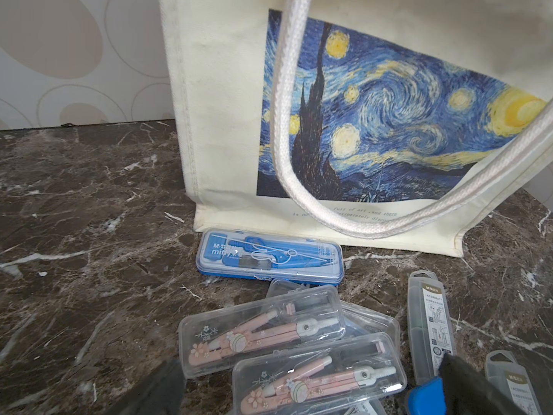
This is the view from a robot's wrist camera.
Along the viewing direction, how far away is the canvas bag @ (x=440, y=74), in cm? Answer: 19.6 cm
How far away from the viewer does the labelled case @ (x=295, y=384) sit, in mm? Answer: 192 mm
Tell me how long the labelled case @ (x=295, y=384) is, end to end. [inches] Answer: 5.4 in
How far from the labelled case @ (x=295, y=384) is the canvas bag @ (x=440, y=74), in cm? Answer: 24.6 cm
